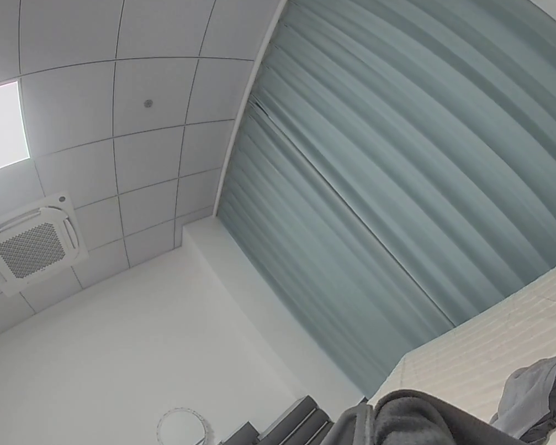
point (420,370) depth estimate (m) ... 1.2
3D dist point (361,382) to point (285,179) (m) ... 2.2
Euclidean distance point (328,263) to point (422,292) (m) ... 0.9
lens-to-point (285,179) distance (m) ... 2.6
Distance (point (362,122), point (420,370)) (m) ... 1.6
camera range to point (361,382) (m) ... 2.7
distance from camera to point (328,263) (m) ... 2.5
